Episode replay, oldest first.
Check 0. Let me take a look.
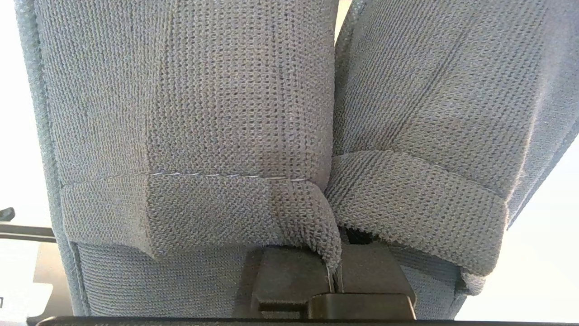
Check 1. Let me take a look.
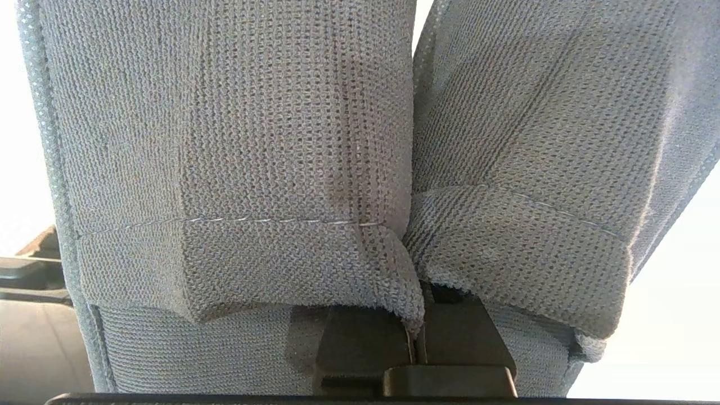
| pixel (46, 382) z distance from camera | 291 mm |
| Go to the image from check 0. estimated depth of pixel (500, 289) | 598 mm |
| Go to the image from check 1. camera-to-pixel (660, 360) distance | 569 mm |
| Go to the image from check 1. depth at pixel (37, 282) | 291 mm |
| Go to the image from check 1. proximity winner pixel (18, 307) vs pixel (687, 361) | Pixel (18, 307) |
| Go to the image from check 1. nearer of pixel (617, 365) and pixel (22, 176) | Pixel (22, 176) |
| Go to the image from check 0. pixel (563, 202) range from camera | 615 mm |
